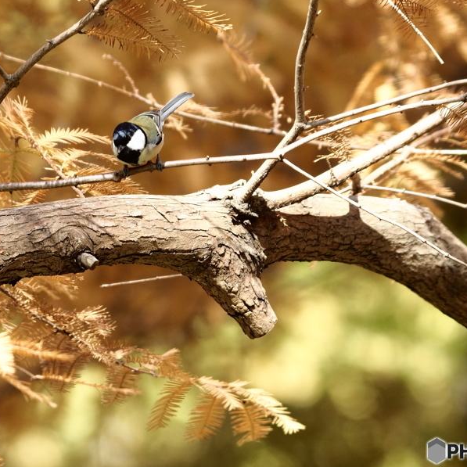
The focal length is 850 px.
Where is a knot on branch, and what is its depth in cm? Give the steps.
Position in the image: (237, 279)
Edge pixels: (221, 233), (259, 337)
Size in pixels = √((259 - 221)² + (337 - 233)²) = 111 px
True size ≈ 11.3 cm
Depth = focal length × true size / size in pixels = 850 × 11.3 / 111 = 86.5 cm
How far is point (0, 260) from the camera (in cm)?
78.8
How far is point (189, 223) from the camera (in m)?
0.85
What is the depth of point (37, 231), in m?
0.80
